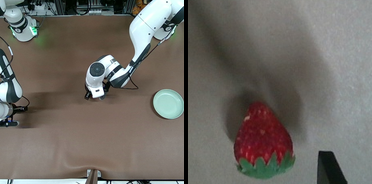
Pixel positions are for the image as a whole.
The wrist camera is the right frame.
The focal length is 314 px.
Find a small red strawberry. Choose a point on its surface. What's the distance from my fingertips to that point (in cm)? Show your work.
Where the fingertips would meet: at (245, 174), depth ≈ 16.4 cm
Small red strawberry: at (263, 140), depth ≈ 14.8 cm
Forward = object depth - fingertip depth = 14.8 - 16.4 = -1.6 cm
Right of the fingertips ≈ 1.0 cm
Down from the fingertips ≈ -2.2 cm
Total distance = sqrt(forward^2 + right^2 + down^2) = sqrt((-1.6)^2 + 1.0^2 + (-2.2)^2) = 2.9 cm
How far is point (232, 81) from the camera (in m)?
0.163
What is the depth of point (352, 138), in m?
0.173
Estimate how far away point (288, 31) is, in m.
0.156
